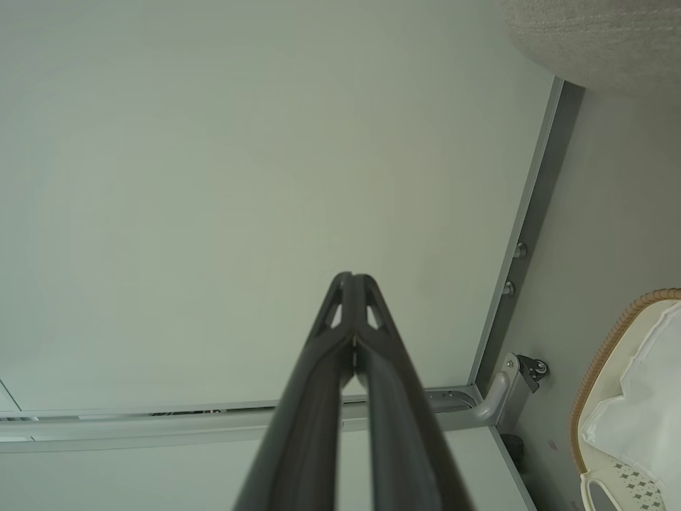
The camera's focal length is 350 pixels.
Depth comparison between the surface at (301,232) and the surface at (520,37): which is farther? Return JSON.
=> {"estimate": "surface at (301,232)"}
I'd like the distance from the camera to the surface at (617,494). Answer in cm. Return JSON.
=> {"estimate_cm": 40.6}
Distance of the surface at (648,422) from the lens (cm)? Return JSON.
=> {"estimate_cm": 41.1}
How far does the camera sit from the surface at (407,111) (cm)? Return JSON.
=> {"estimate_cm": 57.9}
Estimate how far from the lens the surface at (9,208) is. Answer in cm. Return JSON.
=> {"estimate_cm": 58.9}
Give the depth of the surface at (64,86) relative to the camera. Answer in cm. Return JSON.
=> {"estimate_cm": 51.4}
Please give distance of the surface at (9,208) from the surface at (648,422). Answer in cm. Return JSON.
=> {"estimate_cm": 101.7}
